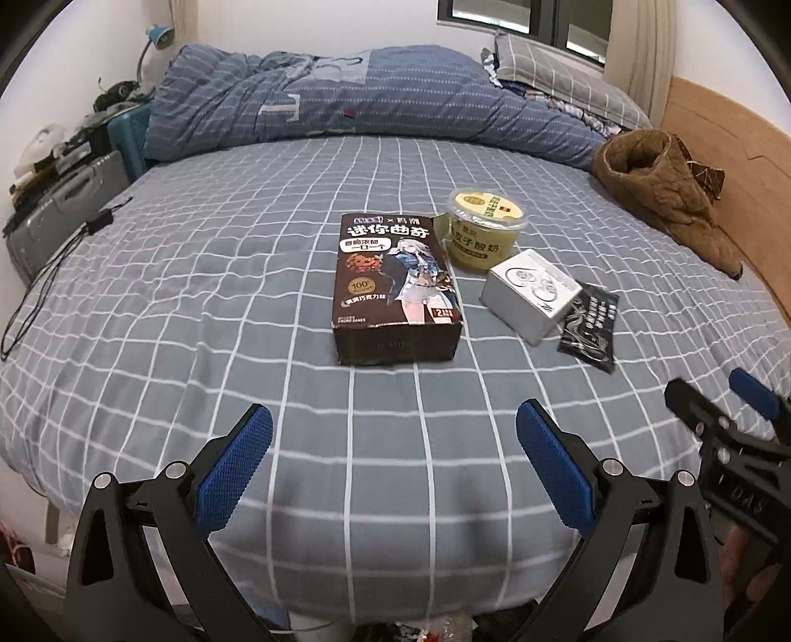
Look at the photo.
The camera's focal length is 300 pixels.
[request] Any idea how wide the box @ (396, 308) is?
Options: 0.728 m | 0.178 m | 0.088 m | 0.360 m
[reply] 0.088 m
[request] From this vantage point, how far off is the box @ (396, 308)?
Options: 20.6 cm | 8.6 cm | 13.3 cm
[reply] 20.6 cm
